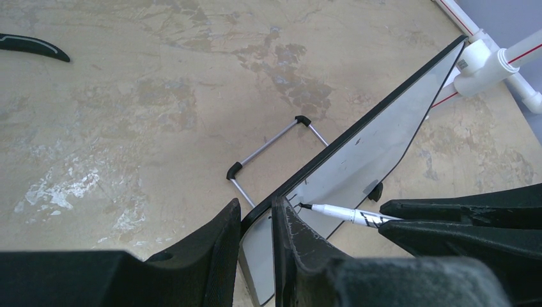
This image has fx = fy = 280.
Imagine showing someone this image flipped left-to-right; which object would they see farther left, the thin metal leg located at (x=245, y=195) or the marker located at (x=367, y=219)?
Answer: The marker.
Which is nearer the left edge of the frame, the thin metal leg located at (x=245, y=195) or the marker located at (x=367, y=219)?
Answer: The thin metal leg.
